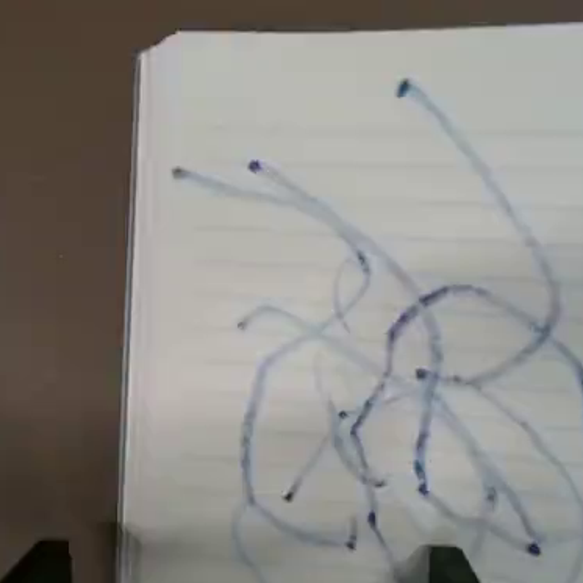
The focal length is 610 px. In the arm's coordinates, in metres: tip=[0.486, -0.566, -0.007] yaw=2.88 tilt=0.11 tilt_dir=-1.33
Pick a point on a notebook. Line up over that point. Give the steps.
Notebook: pixel (449, 293)
Spot straight below the gripper: (252, 552)
Gap right in the image ~ 0.047 m
Gap up in the image ~ 0.065 m
Image right, in the arm's axes = (cos(yaw), sin(yaw)) = (cos(2.88), sin(2.88)) = (-0.966, 0.259)
Image up, in the arm's axes = (-sin(yaw), cos(yaw)) = (-0.259, -0.966)
Move = gap right * image right + gap up * image up = 0.047 * (-0.966, 0.259) + 0.065 * (-0.259, -0.966) = (-0.062, -0.051) m
Target = tip + move = (0.486, -0.566) + (-0.062, -0.051) = (0.424, -0.617) m
Distance to move = sqrt((-0.062)**2 + (-0.051)**2) = 0.080 m
Lined up before the move (within 0.02 m)? 0.080 >= 0.02, so no
